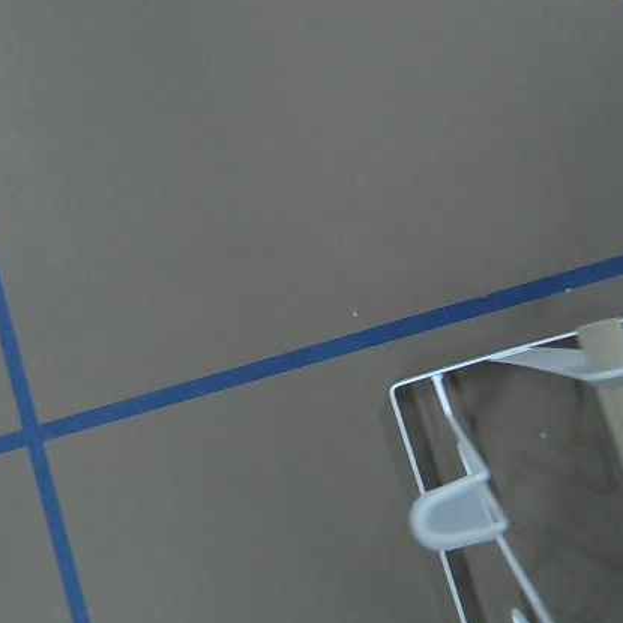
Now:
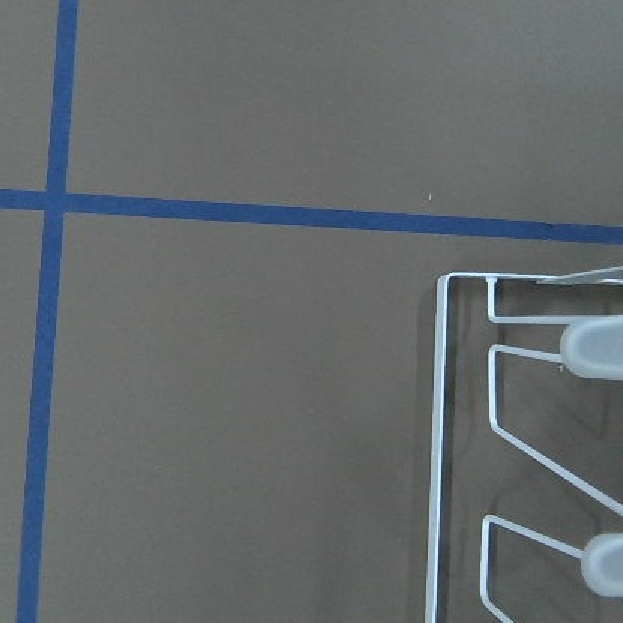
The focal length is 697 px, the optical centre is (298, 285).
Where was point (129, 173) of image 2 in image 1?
[86, 388]
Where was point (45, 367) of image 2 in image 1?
[71, 584]
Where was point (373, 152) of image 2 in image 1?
[290, 291]
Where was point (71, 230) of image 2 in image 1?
[55, 457]
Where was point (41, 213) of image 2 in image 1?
[25, 450]
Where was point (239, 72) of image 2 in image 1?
[149, 265]
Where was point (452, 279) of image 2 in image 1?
[399, 389]
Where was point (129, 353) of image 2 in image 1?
[136, 550]
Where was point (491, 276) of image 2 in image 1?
[436, 374]
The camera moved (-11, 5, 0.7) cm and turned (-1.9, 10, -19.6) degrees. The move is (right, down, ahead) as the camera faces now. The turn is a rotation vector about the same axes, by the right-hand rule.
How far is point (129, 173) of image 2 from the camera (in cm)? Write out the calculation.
Match in image 1: (86, 388)
Lens distortion: small
Without the rotation = (86, 388) rotated by (1.9, -10, 19.6) degrees = (-73, 268)
Parallax in x = -73 - 129 = -202 px
Pixels from centre = -73 - 298 = -371 px
Depth = (focal length * move right - pixels from centre * move ahead) / parallax = (697 * (-11) - (-371) * 0.7) / (-202) = (-7667 - (-259.7)) / (-202) = -7407.3 / (-202) = 36.7 cm
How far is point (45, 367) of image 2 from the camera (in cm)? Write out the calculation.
Match in image 1: (71, 584)
Lens distortion: small
Without the rotation = (71, 584) rotated by (1.9, -10, 19.6) degrees = (-161, 461)
Parallax in x = -161 - 45 = -206 px
Pixels from centre = -161 - 298 = -459 px
Depth = (focal length * move right - pixels from centre * move ahead) / parallax = (697 * (-11) - (-459) * 0.7) / (-206) = (-7667 - (-321.3)) / (-206) = -7345.7 / (-206) = 35.7 cm
